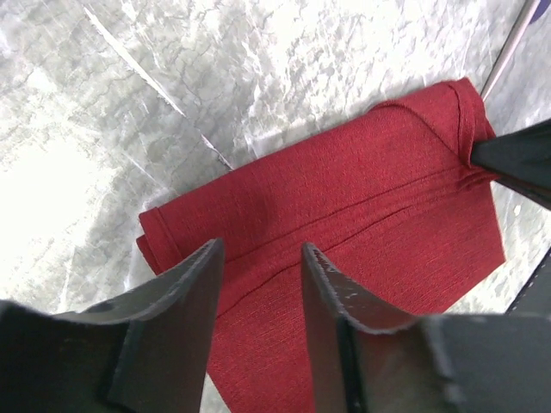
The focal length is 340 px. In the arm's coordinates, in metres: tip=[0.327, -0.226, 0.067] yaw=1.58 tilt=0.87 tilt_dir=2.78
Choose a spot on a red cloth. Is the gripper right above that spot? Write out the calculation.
Red cloth: at (385, 191)
Going straight down, the gripper lands at: (234, 234)
Error right in the image ≈ 0.104 m
Error up in the image ≈ 0.023 m
Image right, in the arm's axes = (cos(yaw), sin(yaw)) = (cos(1.58), sin(1.58)) = (-0.009, 1.000)
Image up, in the arm's axes = (-sin(yaw), cos(yaw)) = (-1.000, -0.009)
Move = error right * image right + error up * image up = 0.104 * (-0.009, 1.000) + 0.023 * (-1.000, -0.009) = (-0.024, 0.104) m
Goal = tip + move = (0.327, -0.226) + (-0.024, 0.104) = (0.303, -0.122) m
Distance to move = sqrt((-0.024)^2 + 0.104^2) = 0.107 m
Lined up (within 0.02 m)? 0.107 >= 0.02, so no
